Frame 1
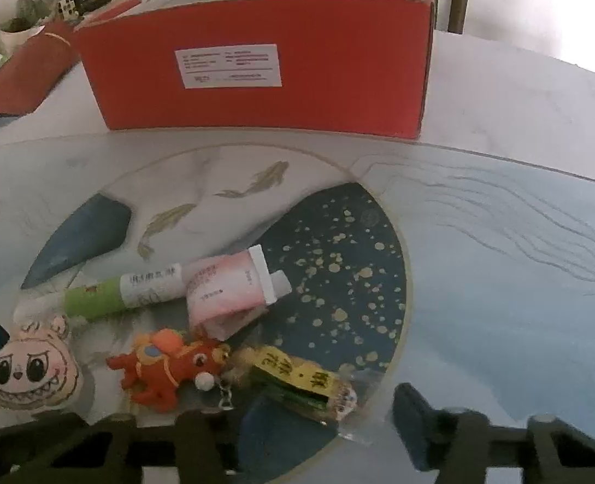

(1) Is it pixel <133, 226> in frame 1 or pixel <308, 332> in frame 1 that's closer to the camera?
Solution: I'd say pixel <308, 332> in frame 1.
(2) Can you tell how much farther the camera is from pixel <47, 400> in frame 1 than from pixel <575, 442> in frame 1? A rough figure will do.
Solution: That's about 8 centimetres.
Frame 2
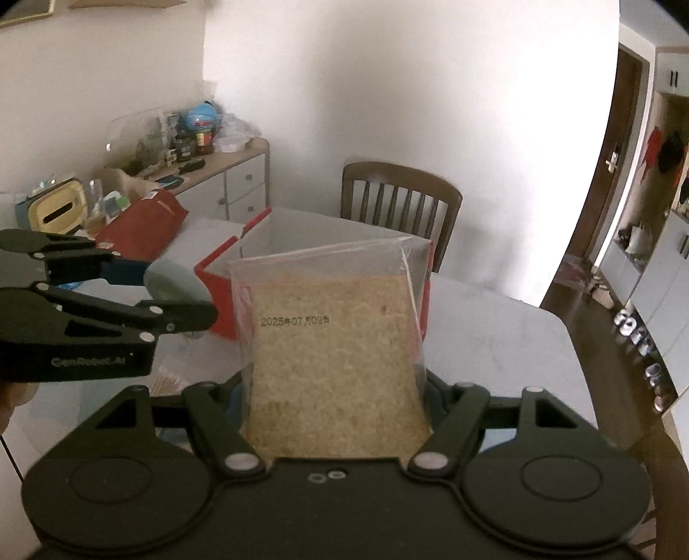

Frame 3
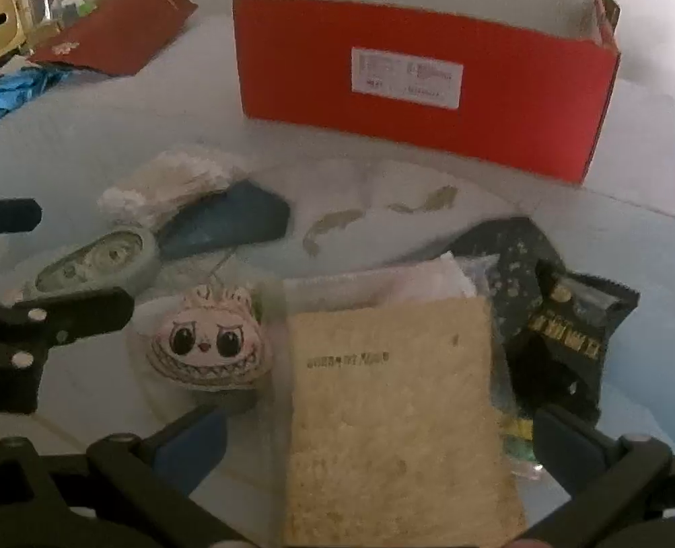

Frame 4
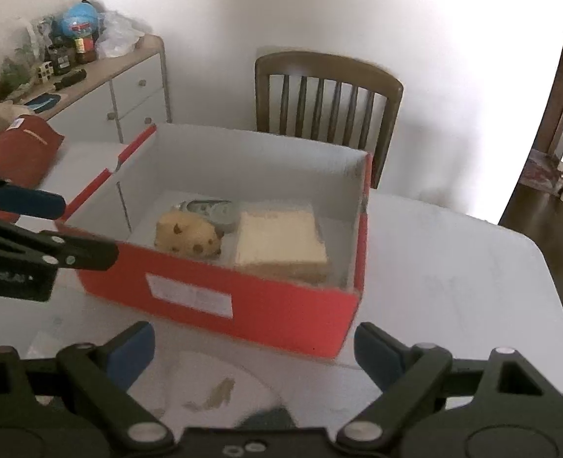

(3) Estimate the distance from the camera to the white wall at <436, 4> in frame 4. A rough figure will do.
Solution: It's about 83 centimetres away.
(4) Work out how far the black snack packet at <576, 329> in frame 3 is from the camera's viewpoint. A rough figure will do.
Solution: Estimated at 20 centimetres.
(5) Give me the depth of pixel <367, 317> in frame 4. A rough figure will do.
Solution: Pixel <367, 317> in frame 4 sits about 37 centimetres away.
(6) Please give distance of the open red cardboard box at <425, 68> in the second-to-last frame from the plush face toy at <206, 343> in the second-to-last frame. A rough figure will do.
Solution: 24 centimetres or so.
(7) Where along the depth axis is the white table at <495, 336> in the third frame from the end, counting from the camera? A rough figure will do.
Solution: Close to 47 centimetres.
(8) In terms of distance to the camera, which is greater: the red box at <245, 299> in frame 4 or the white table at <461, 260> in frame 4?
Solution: Probably the white table.
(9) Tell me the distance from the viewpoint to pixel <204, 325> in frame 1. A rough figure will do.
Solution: The depth is 18 centimetres.
